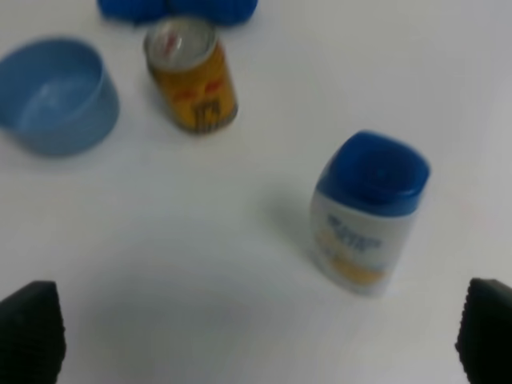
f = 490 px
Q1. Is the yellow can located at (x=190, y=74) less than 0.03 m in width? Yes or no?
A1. No.

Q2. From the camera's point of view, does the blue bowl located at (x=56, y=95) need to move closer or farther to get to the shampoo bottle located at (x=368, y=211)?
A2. Closer.

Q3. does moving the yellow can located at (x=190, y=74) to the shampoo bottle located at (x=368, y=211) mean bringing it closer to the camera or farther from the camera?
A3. Closer.

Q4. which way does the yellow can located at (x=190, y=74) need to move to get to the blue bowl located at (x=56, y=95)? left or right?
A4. Left.

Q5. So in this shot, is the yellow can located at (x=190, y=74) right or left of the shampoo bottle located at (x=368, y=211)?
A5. Left.

